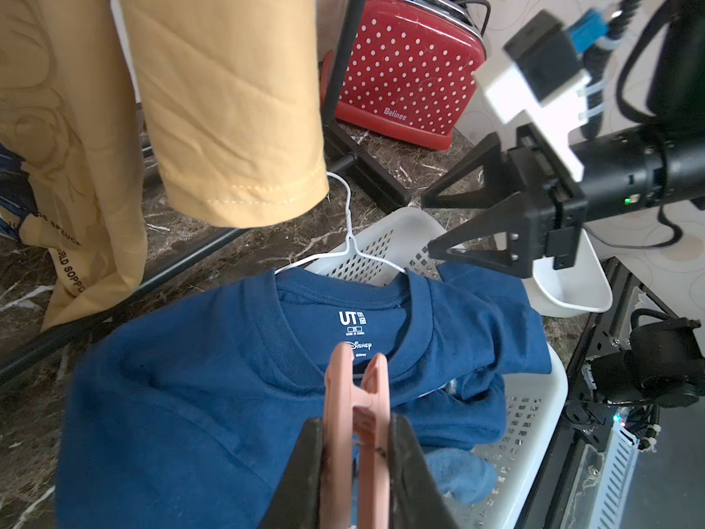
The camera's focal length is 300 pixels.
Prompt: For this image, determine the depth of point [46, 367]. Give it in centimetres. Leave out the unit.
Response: 28.1

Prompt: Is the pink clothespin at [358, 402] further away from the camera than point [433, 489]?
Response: yes

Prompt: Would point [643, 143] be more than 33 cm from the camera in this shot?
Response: no

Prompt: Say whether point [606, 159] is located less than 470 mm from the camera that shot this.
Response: yes

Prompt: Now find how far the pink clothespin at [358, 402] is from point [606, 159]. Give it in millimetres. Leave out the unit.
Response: 228

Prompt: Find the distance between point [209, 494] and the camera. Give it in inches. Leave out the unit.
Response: 7.4

